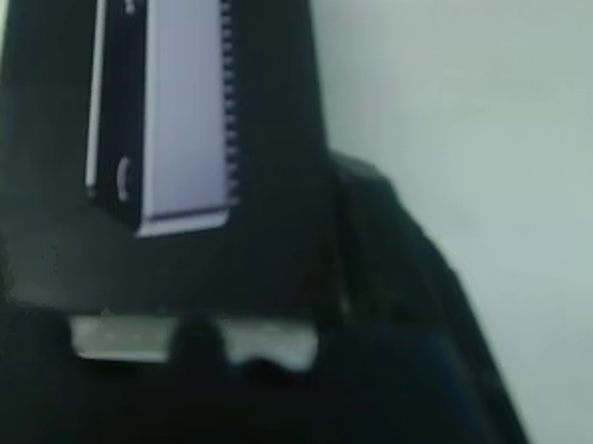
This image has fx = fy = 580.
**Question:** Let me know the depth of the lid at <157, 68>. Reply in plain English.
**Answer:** From the look of it, the lid at <157, 68> is 96 mm from the camera.

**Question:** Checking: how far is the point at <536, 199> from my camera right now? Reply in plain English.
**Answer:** In camera coordinates, the point at <536, 199> has a depth of 189 mm.

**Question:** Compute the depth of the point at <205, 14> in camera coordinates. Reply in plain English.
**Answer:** The distance from the camera to the point at <205, 14> is 102 mm.

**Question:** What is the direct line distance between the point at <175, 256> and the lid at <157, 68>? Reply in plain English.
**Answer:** The point at <175, 256> and the lid at <157, 68> sit about 33 mm from each other.

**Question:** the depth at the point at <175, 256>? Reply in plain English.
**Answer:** The point at <175, 256> sits 87 mm from the camera.

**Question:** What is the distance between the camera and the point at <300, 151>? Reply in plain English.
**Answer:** The image puts the point at <300, 151> at a depth of 97 mm.

